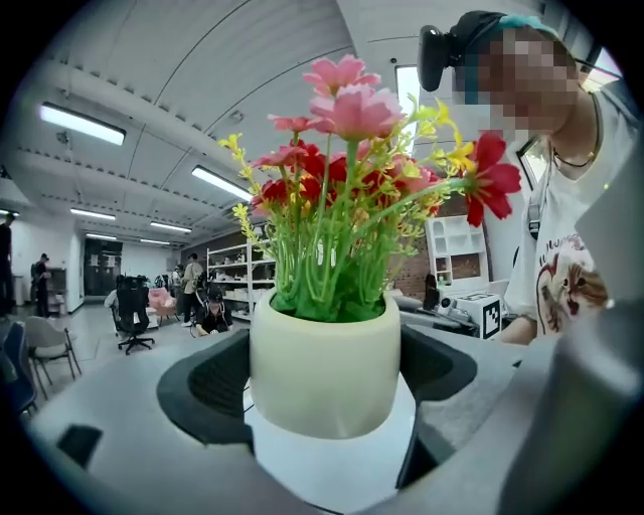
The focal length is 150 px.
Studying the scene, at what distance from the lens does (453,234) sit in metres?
2.208

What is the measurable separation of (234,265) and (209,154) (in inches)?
104.63

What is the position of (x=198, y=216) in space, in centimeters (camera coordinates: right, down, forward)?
(-373.0, -115.5, 371.0)

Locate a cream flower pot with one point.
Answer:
(325, 361)

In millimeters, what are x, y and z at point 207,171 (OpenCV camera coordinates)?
(-1610, -1164, 1645)

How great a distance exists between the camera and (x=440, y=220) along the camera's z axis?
89.91 inches

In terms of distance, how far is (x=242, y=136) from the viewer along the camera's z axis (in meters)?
1.567

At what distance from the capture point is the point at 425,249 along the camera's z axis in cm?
262.4

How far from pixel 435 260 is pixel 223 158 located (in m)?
3.692

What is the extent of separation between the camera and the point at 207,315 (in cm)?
178.0

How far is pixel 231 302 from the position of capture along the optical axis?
3734 millimetres

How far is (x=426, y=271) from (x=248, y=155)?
3671 millimetres

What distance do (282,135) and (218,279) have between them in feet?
13.168

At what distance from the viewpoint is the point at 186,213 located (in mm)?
3401

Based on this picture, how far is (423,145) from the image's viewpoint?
180.1 cm
